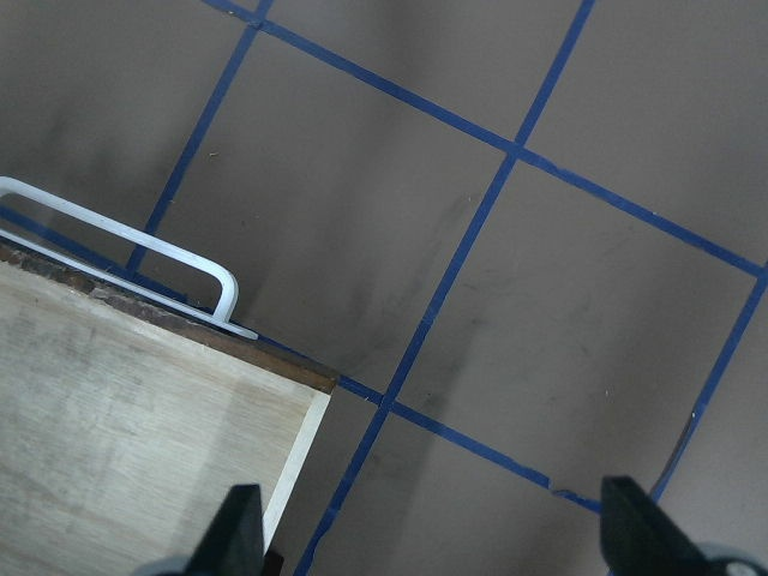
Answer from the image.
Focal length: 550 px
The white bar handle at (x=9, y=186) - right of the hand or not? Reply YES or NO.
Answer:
NO.
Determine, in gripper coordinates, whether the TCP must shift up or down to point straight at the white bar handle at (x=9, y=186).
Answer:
Up.
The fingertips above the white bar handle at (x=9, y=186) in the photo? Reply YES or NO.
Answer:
NO.
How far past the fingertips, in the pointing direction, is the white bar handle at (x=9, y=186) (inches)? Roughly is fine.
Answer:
Approx. 7 in.
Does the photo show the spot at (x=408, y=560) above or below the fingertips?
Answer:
Below.
